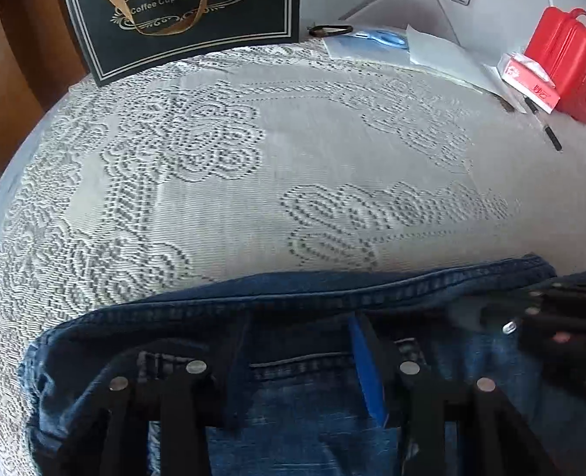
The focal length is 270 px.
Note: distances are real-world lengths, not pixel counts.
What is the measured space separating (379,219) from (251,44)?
0.889 ft

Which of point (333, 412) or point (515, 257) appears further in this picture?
point (515, 257)

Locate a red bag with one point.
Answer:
(567,64)

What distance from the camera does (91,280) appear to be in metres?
0.131

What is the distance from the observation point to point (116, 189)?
0.535ft

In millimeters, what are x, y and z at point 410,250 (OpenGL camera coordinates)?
(68, -7, -143)

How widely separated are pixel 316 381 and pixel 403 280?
6.6cm

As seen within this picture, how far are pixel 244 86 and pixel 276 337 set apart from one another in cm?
21.5

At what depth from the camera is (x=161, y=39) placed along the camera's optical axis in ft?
0.720

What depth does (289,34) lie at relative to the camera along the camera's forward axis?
25.8cm

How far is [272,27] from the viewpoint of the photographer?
24.6 centimetres

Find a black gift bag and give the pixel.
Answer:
(186, 13)

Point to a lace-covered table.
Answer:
[255,172]

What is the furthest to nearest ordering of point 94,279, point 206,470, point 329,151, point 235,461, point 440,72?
point 440,72 → point 329,151 → point 94,279 → point 235,461 → point 206,470

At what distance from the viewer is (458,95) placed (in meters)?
0.236

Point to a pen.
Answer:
(545, 127)

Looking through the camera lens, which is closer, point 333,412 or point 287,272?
point 333,412

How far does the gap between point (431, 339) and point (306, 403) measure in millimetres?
68

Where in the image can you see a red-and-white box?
(529, 79)

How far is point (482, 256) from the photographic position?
0.142 m

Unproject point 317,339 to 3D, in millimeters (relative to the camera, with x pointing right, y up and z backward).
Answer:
(11, -48, -120)

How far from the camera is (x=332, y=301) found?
0.122m
